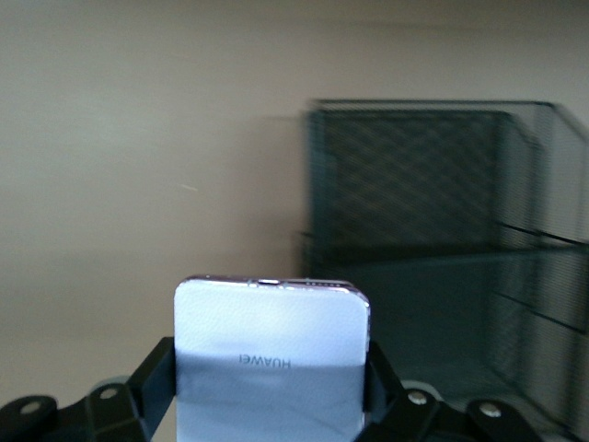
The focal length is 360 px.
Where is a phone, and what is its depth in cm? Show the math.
Pixel: (271, 350)
Opposite edges: (176, 358), (365, 358)
Size in the image = 365 − 176 = 189 px
True size ≈ 7.4 cm
Depth = focal length × true size ÷ size in the image = 360 × 7.4 ÷ 189 = 14.1 cm
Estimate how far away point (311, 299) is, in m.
0.132
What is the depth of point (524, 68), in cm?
41.5
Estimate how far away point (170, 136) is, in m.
0.378
